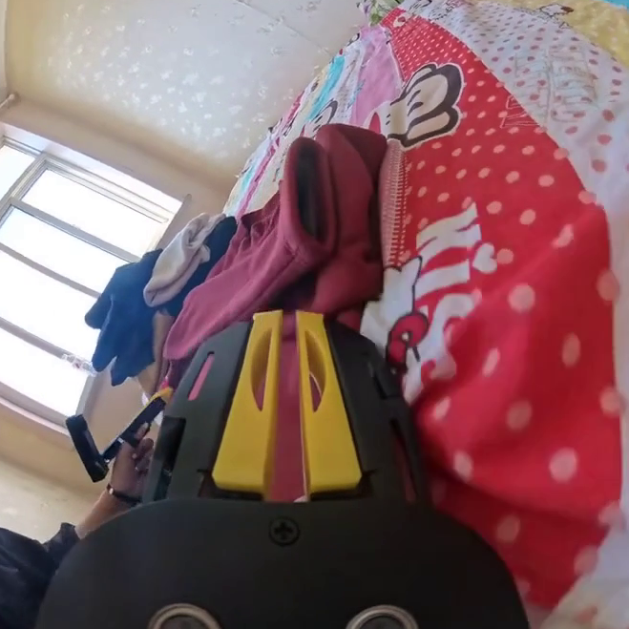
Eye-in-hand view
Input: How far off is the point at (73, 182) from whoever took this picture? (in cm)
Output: It's about 139.2 centimeters away.
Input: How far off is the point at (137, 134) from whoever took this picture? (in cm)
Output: It's about 145.9 centimeters away.
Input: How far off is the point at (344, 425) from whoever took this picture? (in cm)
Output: It's about 7.2 centimeters away.
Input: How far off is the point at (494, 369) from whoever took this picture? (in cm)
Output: It's about 5.8 centimeters away.
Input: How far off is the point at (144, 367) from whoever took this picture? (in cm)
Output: It's about 62.0 centimeters away.
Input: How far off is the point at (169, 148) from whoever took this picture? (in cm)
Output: It's about 159.3 centimeters away.
